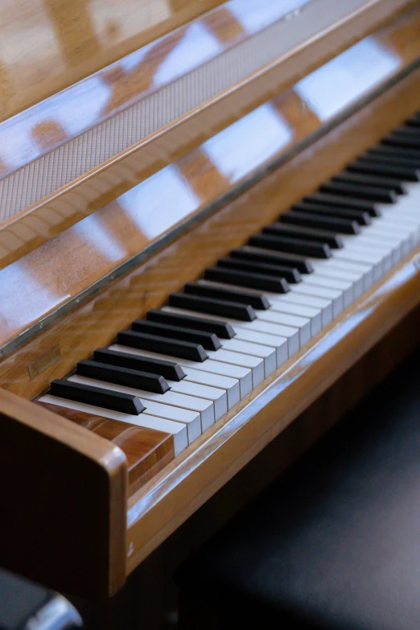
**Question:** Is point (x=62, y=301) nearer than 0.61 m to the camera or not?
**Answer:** No

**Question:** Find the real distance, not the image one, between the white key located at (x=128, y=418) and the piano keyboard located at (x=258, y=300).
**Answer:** 0.25 m

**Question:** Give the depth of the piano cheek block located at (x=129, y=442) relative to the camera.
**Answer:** 1.15 m

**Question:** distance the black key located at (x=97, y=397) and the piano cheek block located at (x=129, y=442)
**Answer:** 0.08 m

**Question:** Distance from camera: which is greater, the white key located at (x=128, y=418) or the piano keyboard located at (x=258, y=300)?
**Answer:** The piano keyboard

